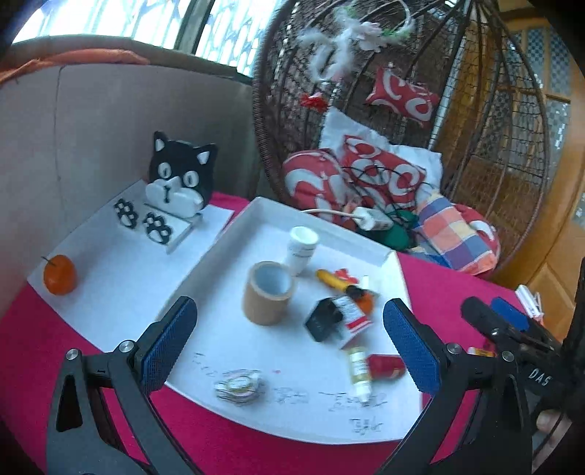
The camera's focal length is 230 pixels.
depth at the spot at column 153, row 162 ... 29.5 cm.
the spot at column 145, row 310-the spot at column 437, row 137 closer to camera ... The spot at column 145, row 310.
the spot at column 139, row 162 observed depth ... 33.1 cm.
